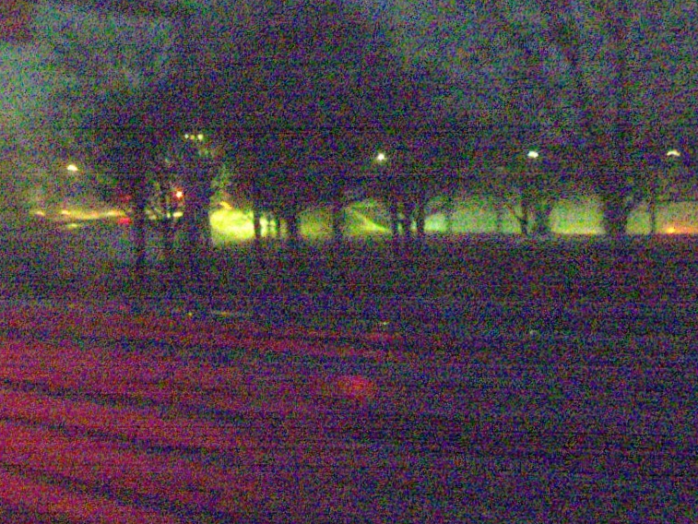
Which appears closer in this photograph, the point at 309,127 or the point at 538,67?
the point at 309,127

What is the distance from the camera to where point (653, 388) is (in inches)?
205

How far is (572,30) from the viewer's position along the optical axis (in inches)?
1627

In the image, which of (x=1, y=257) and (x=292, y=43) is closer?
(x=292, y=43)

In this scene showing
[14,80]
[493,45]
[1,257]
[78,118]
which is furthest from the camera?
[1,257]

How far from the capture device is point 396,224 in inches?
2095

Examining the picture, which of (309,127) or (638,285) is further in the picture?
(638,285)

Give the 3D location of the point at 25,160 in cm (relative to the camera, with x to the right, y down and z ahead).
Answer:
(-1338, -412, 3659)

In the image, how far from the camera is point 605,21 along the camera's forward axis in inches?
1579

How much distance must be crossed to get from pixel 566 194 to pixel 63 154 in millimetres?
19244

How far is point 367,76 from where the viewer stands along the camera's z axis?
27207mm

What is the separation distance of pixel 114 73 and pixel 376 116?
1514cm

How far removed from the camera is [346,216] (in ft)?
101

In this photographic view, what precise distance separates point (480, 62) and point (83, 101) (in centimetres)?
1575

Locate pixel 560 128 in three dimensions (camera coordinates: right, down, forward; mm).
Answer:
(8782, -5608, 42552)

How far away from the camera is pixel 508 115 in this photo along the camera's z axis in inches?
1538

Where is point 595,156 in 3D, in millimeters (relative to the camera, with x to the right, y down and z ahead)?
(10056, -4390, 42180)

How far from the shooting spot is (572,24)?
41342mm

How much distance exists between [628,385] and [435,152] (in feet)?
84.1

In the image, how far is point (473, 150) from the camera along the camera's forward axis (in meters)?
42.3

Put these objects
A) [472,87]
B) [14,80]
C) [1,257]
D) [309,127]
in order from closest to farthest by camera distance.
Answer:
1. [14,80]
2. [309,127]
3. [472,87]
4. [1,257]

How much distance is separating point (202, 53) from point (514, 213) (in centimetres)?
3726

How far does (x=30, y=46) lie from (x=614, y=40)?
96.7 feet
